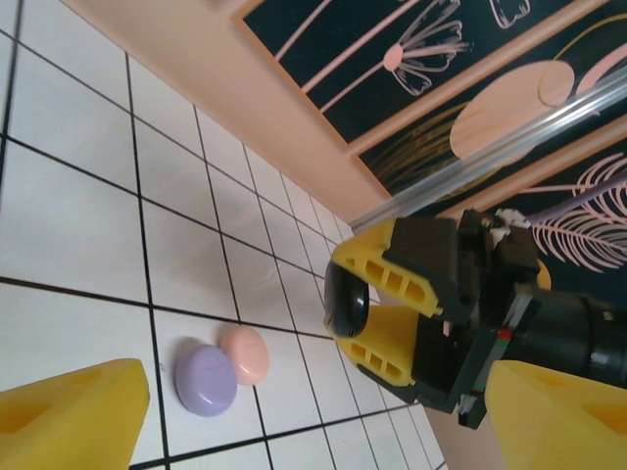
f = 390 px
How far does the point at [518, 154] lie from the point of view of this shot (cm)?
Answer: 83.3 centimetres
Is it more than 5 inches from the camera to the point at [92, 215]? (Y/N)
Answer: Y
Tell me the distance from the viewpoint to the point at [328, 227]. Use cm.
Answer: 75.2 centimetres
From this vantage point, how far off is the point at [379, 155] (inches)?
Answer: 30.0 inches
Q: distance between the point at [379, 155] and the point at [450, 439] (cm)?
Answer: 56.5 centimetres
